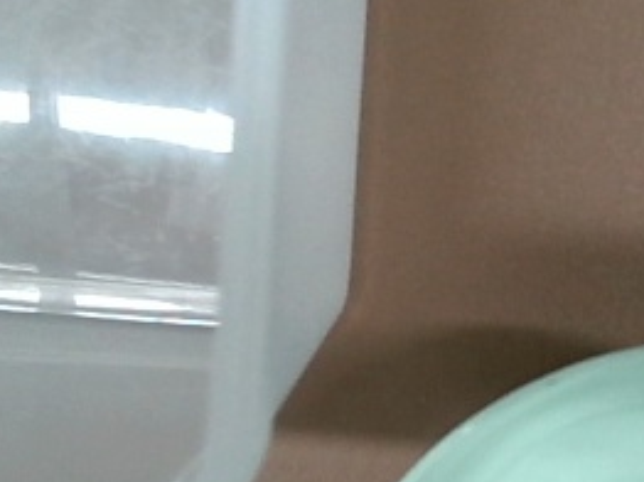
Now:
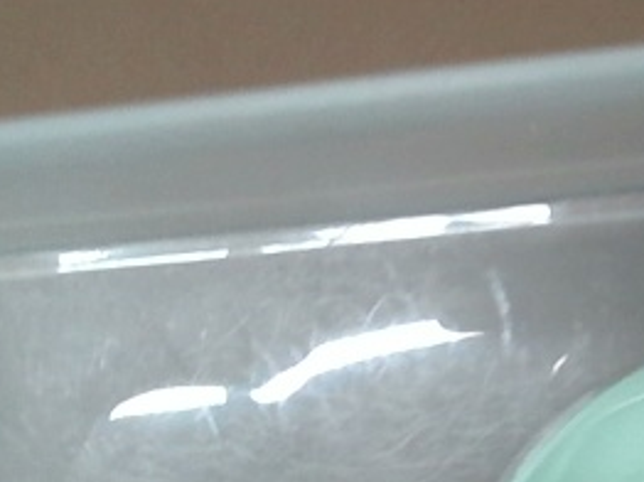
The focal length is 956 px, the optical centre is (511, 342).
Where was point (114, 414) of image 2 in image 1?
out of view
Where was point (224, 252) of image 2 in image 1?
out of view
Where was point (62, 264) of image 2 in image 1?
out of view
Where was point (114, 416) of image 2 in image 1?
out of view
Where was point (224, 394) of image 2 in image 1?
out of view
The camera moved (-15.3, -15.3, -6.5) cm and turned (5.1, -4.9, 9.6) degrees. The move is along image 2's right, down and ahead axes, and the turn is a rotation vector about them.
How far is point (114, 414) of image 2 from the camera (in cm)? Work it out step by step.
In image 1: out of view, so can't triangulate
Depth ≈ 25.3 cm
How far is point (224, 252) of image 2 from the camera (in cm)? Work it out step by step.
In image 1: out of view, so can't triangulate
Depth ≈ 25.0 cm
